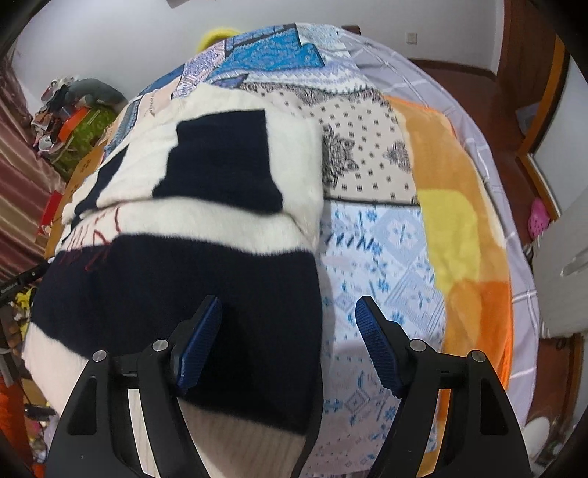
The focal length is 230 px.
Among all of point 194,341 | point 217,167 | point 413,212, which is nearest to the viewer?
point 194,341

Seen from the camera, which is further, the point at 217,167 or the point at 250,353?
the point at 217,167

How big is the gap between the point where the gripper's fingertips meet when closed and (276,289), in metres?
0.012

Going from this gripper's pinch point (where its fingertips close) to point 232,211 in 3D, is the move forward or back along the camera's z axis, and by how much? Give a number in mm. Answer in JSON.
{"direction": "forward", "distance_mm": 26}

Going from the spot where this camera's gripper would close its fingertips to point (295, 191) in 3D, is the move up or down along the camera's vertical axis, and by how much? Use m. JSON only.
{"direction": "up", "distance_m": 0.078}

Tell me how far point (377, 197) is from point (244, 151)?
5.58 inches

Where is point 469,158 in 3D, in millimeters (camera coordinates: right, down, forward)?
(235, -110, 207)

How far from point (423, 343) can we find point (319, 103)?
1.026 ft

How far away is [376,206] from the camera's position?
0.719 feet

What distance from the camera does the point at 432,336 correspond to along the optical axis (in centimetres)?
14.6

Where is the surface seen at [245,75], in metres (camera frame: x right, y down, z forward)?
(-0.073, -0.295, 0.314)

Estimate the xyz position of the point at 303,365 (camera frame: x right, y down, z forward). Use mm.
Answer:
(8, 65, 109)

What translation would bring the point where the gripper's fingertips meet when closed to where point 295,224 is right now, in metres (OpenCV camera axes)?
(0.005, -0.051, 0.032)

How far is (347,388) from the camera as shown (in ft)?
0.376

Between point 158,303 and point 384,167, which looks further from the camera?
point 384,167

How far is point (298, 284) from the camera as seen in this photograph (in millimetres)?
134

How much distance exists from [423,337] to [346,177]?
177 millimetres

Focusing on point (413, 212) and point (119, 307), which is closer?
point (119, 307)

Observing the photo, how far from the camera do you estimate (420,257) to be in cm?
19.3

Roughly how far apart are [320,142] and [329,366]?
20.7 centimetres

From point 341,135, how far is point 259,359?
0.259 m

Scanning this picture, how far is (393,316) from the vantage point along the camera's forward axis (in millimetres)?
153

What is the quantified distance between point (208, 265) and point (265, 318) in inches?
1.82

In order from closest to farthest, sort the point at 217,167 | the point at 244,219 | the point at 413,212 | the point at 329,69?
the point at 244,219, the point at 217,167, the point at 413,212, the point at 329,69

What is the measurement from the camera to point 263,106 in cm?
25.0

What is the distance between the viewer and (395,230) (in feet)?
0.679

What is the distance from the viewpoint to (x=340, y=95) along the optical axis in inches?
11.31
